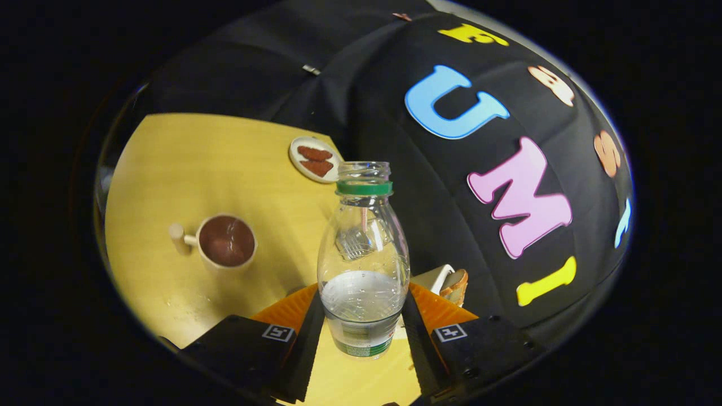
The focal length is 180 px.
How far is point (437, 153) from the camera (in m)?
0.542
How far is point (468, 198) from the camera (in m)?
0.514
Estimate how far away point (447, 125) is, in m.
0.504
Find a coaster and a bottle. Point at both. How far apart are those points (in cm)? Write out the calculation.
Coaster: pixel (315, 159), depth ≈ 57.7 cm
Bottle: pixel (363, 265), depth ≈ 9.6 cm
Difference across the image ≈ 28.1 cm
Depth difference = 57.7 − 9.6 = 48.1 cm
Distance = √(difference across the image² + depth difference²) = √(28.1² + 48.1²) = 55.7 cm
